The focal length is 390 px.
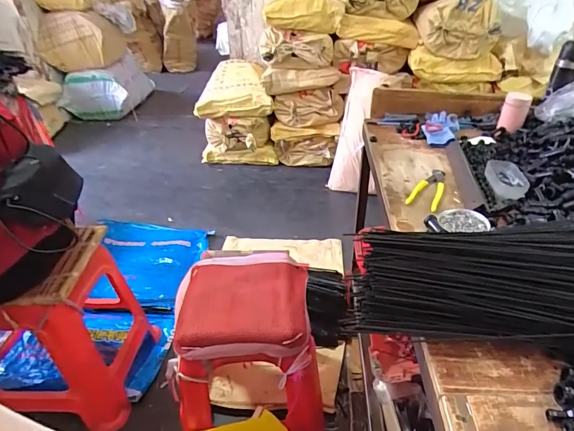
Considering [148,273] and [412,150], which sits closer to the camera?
[412,150]

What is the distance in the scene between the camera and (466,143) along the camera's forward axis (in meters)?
0.963

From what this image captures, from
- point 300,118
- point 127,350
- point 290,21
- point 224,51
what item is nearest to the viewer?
point 127,350

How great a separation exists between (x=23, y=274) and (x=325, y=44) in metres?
1.637

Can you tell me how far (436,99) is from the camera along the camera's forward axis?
1088 mm

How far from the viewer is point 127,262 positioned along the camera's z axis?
1.713 metres

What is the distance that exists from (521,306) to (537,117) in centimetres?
73.9

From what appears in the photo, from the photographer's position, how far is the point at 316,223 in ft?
6.407

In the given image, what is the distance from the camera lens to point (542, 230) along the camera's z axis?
20.08 inches

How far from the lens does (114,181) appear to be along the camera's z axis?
7.081 feet

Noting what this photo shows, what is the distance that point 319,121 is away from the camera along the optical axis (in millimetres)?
2287

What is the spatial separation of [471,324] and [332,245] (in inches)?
51.24

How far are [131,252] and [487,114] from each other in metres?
1.486

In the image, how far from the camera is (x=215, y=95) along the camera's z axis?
94.01 inches

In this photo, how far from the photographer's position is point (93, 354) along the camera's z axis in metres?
1.066

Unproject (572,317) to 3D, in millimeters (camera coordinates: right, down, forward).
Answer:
(339, 121, 426)

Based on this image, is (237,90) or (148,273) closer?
(148,273)

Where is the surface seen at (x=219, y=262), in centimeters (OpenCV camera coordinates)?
(-16.7, 12.3, 102.2)

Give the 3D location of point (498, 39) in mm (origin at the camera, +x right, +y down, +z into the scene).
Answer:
(963, -796, 1761)

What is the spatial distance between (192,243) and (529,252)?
4.999 feet

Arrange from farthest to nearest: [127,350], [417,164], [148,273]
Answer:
[148,273], [127,350], [417,164]

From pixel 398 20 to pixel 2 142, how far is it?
175.7 centimetres

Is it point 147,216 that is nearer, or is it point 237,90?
point 147,216
